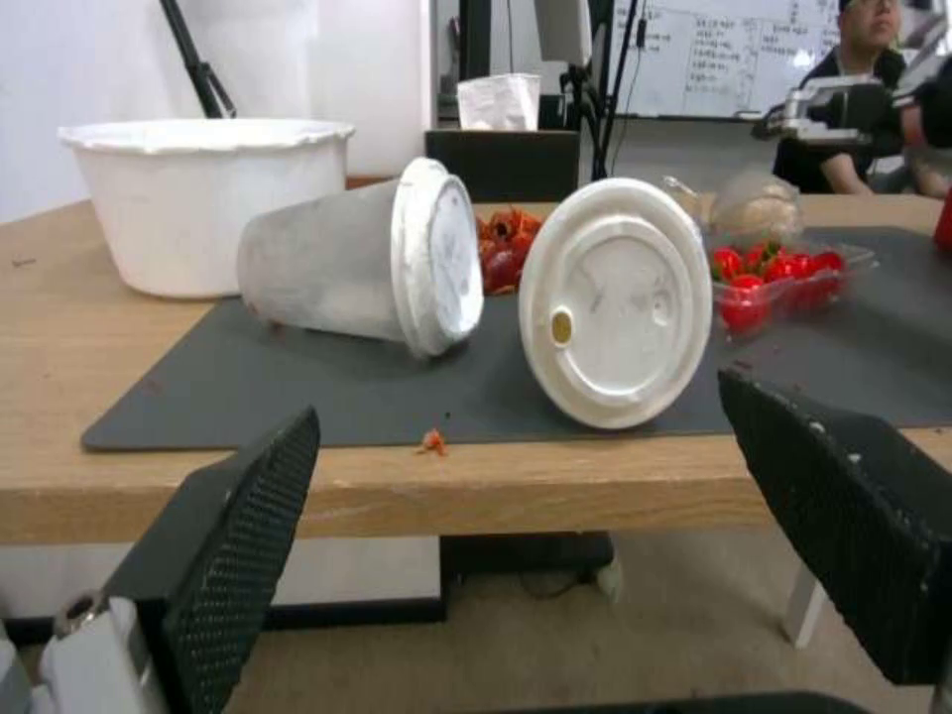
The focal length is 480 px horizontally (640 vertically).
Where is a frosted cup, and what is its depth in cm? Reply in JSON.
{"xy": [375, 261], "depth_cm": 26.3}
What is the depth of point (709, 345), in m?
0.324
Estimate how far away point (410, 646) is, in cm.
107.7
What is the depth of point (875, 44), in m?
1.678
